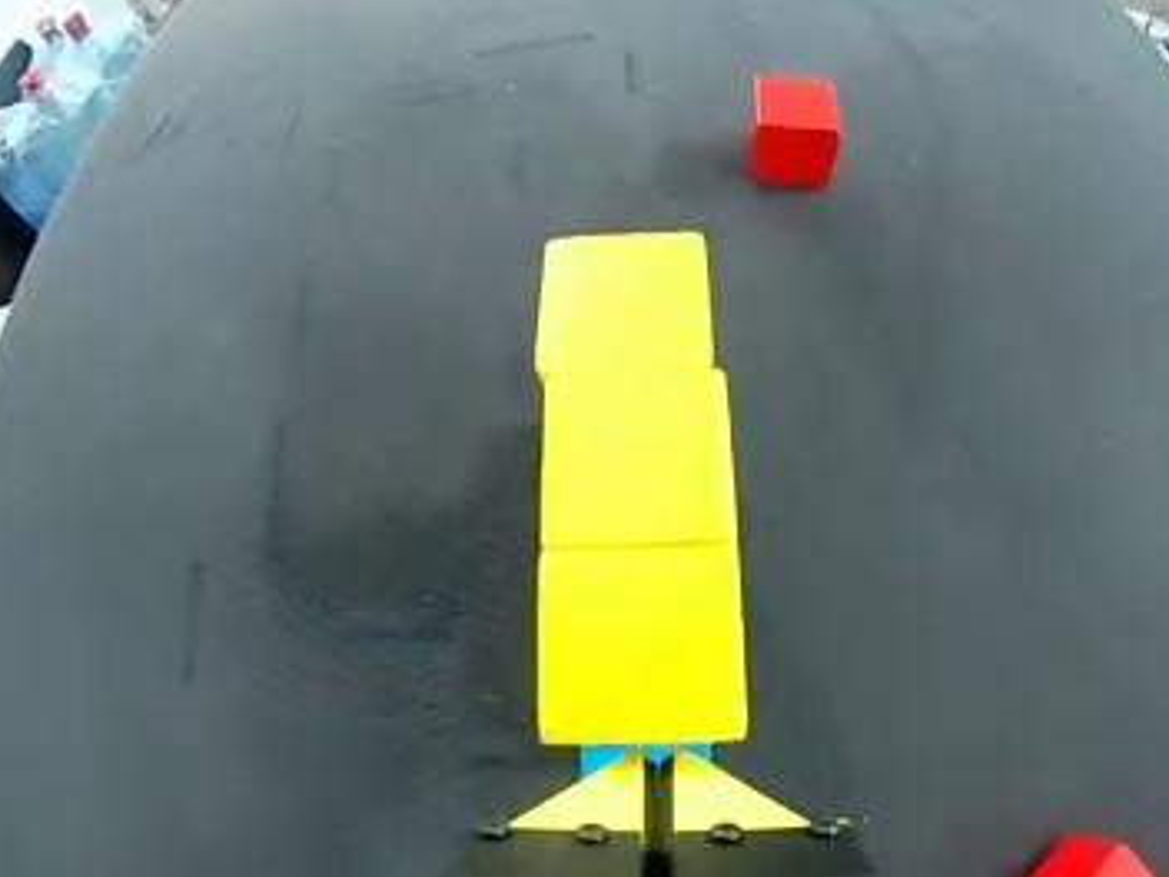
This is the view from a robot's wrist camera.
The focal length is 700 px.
Q1. Tell me if the yellow cube located at [635, 626] would slide into a 65 mm opening without touching the sides.
1: Yes 2: No
A1. 1

